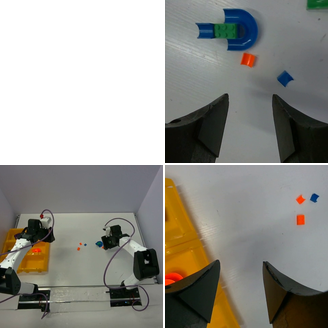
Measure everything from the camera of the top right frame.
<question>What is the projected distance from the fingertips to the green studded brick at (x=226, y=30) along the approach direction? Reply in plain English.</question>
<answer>Measured along the approach axis, the fingertips are short of the green studded brick at (x=226, y=30) by 0.053m.</answer>
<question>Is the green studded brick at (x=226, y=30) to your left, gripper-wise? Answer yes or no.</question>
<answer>Yes.</answer>
